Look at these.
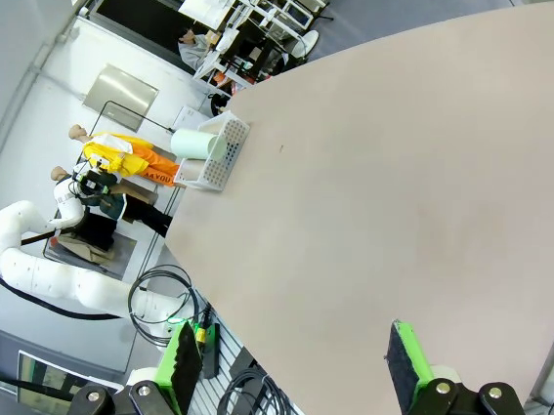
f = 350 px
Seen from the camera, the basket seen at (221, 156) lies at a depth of 0.86 m.
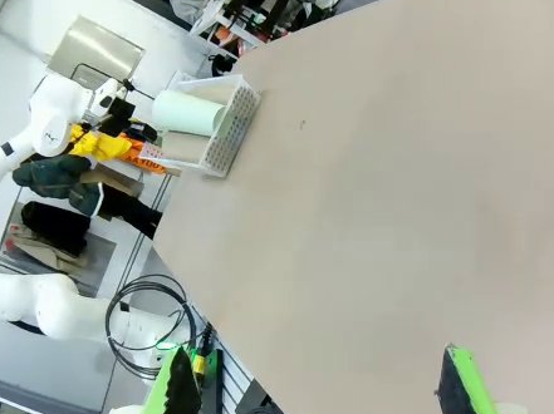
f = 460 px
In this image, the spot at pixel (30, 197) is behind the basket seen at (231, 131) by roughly 2.95 m.
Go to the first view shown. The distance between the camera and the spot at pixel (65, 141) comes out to 3.72 m.
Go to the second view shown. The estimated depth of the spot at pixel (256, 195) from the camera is 0.76 m.
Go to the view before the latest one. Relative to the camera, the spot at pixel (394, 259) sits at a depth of 0.38 m.
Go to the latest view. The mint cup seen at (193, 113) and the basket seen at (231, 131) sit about 0.12 m from each other.
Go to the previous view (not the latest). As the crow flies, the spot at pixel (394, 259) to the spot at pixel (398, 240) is 0.02 m.
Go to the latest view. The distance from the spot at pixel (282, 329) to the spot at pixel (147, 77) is 4.15 m.
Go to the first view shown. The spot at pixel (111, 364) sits 4.10 m from the camera.
